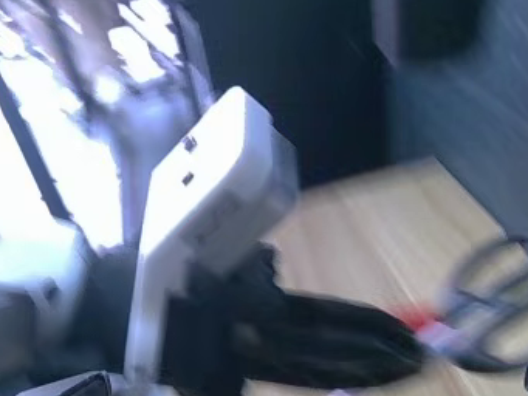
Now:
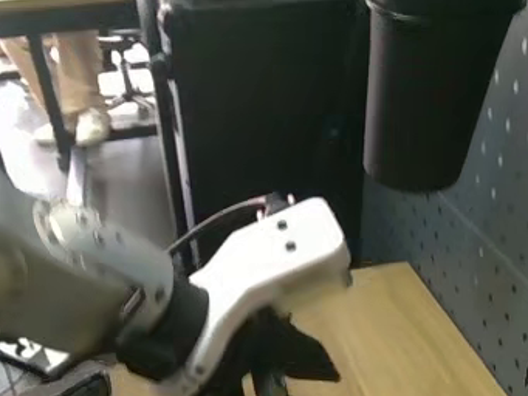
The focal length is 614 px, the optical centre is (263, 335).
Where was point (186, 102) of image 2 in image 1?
[200, 32]
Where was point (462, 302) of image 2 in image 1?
[497, 192]
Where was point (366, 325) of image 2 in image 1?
[401, 227]
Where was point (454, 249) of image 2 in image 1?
[485, 139]
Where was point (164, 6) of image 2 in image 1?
out of view
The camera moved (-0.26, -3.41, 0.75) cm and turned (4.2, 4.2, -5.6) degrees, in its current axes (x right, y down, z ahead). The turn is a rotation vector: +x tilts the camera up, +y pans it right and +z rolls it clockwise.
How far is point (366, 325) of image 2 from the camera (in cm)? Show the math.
In image 1: (401, 227)
Lens distortion: small
With the camera's turn undone = (401, 227) rotated by (-4.2, -4.2, 5.6) degrees = (361, 285)
Disparity in y = 285 − 325 = -40 px
Pixels from centre = 285 − 335 = -50 px
Depth = (focal length × move down − pixels from centre × move ahead) / disparity = (614 × (-3.41) − (-50) × 0.75) / (-40) = (-2093.74 − (-37.5)) / (-40) = -2056.24 / (-40) = 51.4 cm
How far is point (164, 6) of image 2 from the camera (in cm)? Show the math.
In image 1: out of view, so can't triangulate
Depth ≈ 64.2 cm
